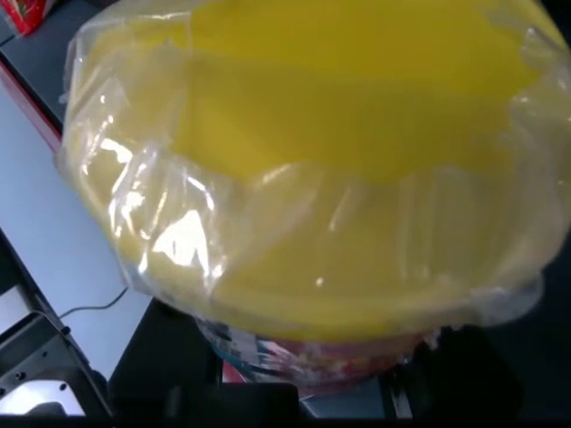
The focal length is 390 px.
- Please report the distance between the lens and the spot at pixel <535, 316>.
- I'd say 24 centimeters.
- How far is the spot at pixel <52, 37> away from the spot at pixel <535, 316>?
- It's about 59 centimeters.
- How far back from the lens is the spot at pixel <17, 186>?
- 159 centimeters from the camera.
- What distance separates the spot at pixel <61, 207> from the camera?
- The depth is 149 centimeters.
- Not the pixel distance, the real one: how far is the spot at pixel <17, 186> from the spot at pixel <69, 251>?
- 47 centimeters
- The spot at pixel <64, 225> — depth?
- That's 145 centimeters.
